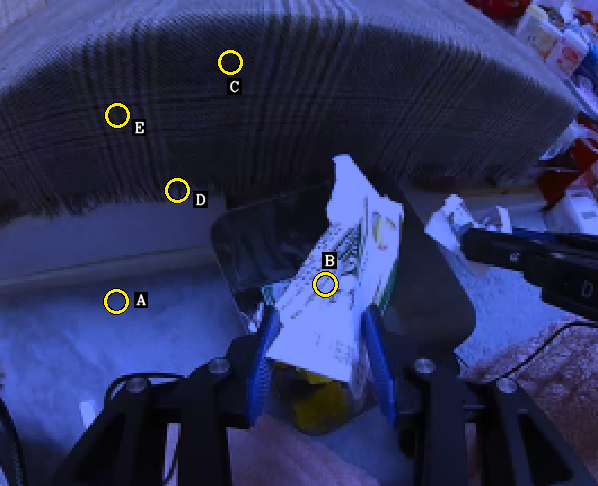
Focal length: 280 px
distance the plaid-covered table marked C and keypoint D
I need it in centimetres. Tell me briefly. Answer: Looks like 13.7 cm.
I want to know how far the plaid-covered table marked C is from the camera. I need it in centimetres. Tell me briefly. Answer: 14.2 cm or so.
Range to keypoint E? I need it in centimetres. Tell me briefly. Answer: 14.9 cm.
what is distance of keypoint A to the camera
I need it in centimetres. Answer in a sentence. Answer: Its depth is about 40.2 cm.
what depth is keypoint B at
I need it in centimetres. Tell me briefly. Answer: Depth: 12.2 cm.
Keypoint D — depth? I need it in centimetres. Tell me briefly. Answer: 24.2 cm or so.
